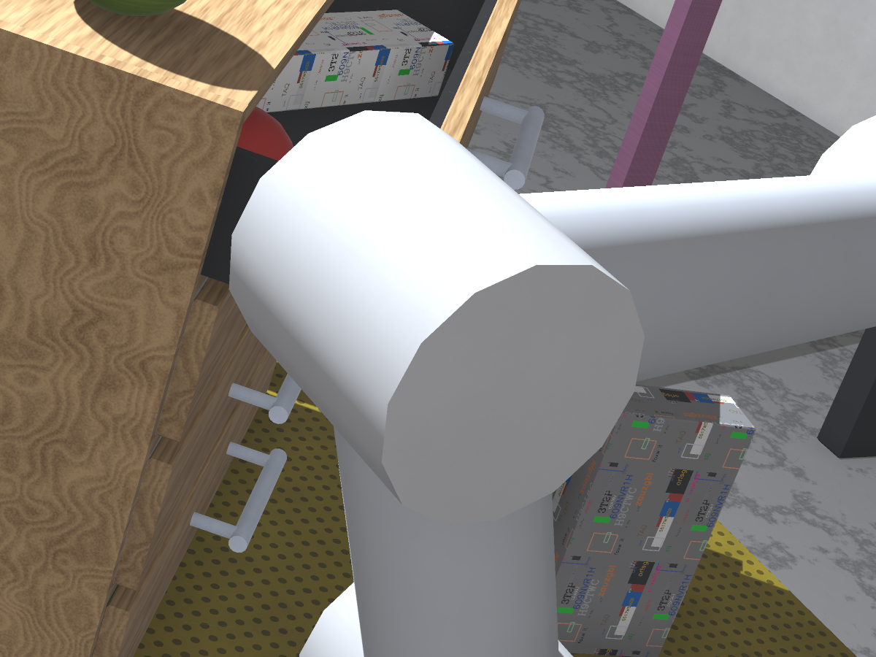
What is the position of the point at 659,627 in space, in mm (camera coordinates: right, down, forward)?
(137, 185, 1247)

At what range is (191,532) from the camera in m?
1.179

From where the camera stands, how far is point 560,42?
4.695 m

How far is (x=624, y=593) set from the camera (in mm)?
1224

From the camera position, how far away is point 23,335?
0.921 metres

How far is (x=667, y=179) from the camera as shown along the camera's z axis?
13.374 ft

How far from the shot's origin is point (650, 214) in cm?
76.3

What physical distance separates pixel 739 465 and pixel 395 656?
1.607 feet

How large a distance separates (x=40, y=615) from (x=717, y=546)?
0.581 m

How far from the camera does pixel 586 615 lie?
4.015 ft

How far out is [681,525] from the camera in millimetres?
1210

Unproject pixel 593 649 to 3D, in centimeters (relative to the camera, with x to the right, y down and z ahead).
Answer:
(9.6, 19.7, 124.0)

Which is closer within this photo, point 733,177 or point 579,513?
point 579,513

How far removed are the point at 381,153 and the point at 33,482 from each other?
349 mm

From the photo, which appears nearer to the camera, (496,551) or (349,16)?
(496,551)

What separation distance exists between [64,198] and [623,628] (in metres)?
0.507

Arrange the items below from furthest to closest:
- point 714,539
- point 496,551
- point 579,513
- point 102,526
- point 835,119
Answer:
point 835,119 > point 714,539 > point 579,513 > point 102,526 > point 496,551
